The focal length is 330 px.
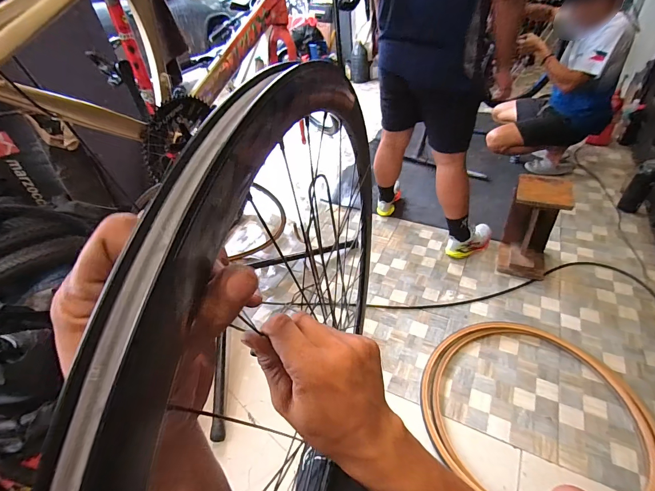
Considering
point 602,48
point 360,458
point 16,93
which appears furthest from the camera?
point 602,48

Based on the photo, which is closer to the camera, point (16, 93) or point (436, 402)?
point (16, 93)

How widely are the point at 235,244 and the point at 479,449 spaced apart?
5.029 feet

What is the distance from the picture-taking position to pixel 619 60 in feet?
5.331

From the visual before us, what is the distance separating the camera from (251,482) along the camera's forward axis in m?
1.003

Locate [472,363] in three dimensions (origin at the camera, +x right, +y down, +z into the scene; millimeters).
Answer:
(534, 433, 1221)

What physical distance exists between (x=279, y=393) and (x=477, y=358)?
3.894 ft

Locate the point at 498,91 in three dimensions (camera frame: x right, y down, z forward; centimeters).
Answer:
(67.3, -60.8, 130.7)

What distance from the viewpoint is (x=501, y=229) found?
1.805 metres

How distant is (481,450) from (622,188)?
1.773 metres

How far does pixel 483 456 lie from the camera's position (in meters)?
1.007

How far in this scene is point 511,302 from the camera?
4.568 feet

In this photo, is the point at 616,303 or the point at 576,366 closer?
the point at 576,366

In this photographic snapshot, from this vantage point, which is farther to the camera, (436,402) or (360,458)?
(436,402)

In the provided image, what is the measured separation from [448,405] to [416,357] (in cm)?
19.6

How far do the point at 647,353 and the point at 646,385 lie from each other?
138 mm

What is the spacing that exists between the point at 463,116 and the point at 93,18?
1.495 meters

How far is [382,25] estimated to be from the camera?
123.0cm

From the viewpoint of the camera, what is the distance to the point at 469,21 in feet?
3.625

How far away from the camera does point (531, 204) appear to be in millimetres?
1363

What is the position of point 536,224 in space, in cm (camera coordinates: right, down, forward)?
(93.1, -9.6, 148.2)

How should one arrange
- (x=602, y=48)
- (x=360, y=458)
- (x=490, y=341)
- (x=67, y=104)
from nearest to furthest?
(x=360, y=458)
(x=67, y=104)
(x=490, y=341)
(x=602, y=48)

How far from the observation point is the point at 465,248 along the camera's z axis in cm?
157.3
